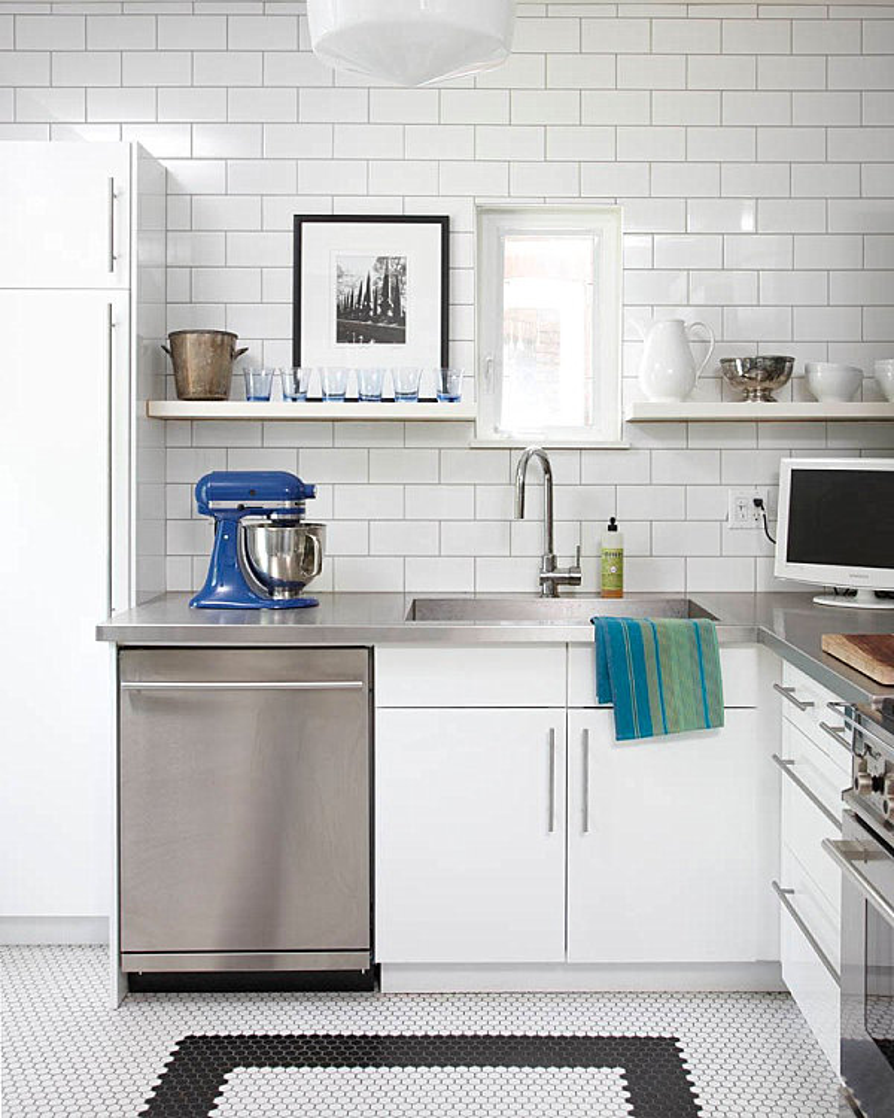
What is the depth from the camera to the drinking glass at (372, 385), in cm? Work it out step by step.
Edge pixels: (371, 368), (370, 402)
Physical size across the line of sight ~ 9.4 cm
Size in the image = sqrt((371 - 370)**2 + (402 - 368)**2) = 34 px
Focal length ~ 1110 px
Depth = focal length * physical size / size in the image = 1110 * 9.4 / 34 = 306.9 cm
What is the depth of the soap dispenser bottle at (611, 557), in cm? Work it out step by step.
Edge pixels: (612, 516), (612, 598)
Physical size across the line of sight ~ 23.5 cm
Size in the image = 598 - 516 = 82 px
Depth = focal length * physical size / size in the image = 1110 * 23.5 / 82 = 318.1 cm
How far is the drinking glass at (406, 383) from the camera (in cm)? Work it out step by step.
Edge pixels: (406, 367), (406, 402)
Physical size across the line of sight ~ 9.7 cm
Size in the image = 402 - 367 = 35 px
Depth = focal length * physical size / size in the image = 1110 * 9.7 / 35 = 307.6 cm
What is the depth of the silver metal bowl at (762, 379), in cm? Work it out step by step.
Edge pixels: (719, 369), (794, 369)
Physical size across the line of sight ~ 20.7 cm
Size in the image = 794 - 719 = 75 px
Depth = focal length * physical size / size in the image = 1110 * 20.7 / 75 = 306.4 cm
